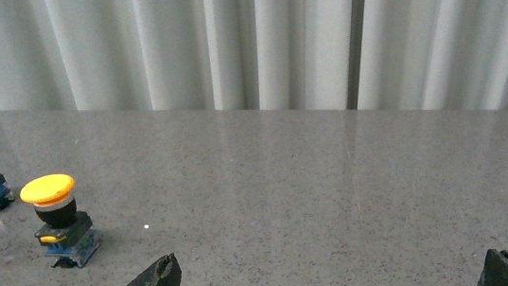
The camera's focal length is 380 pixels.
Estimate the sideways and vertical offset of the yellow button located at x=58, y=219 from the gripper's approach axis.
Aligning the claw with the yellow button located at x=58, y=219 in the gripper's own frame takes 20.1 cm to the left and 11.4 cm down.

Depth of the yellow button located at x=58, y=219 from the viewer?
The yellow button located at x=58, y=219 sits about 31.0 cm away.

